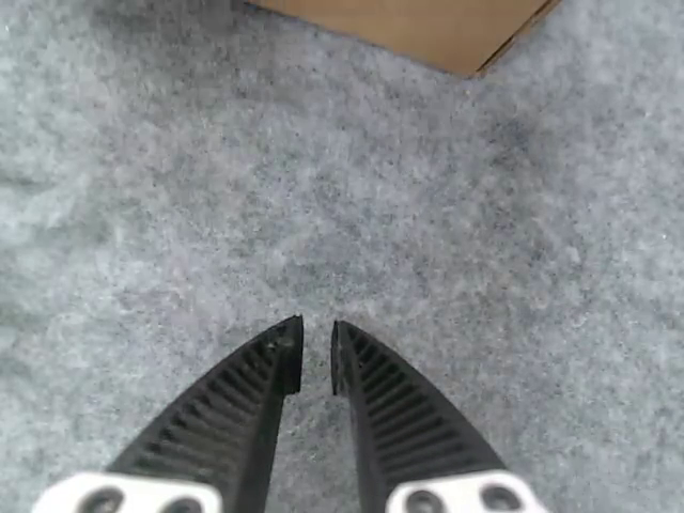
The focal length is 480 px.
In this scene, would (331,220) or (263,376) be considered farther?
(331,220)

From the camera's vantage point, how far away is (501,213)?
0.549 ft

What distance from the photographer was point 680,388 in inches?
6.76

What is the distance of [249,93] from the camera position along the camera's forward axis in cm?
15.7

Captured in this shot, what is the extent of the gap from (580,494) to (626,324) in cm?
6.0

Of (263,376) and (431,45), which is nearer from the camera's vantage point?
(263,376)

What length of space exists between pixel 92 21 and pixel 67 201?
57mm

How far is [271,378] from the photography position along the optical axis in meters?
0.107

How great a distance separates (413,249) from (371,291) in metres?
0.020

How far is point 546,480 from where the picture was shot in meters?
0.161

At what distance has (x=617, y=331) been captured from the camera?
0.170m

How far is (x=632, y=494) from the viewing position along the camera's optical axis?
0.166 m

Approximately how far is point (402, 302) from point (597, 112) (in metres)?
0.100

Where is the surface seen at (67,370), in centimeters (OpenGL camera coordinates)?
(-7.8, -3.4, -14.1)

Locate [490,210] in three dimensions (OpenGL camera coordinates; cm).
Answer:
(5.2, 1.5, -16.7)

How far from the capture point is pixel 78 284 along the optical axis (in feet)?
0.472

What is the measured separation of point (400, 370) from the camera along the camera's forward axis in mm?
110

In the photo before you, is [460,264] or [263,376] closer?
[263,376]

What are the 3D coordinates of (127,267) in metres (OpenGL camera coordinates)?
(-0.063, -0.005, -0.146)

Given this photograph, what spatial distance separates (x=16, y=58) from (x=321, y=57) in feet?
0.306
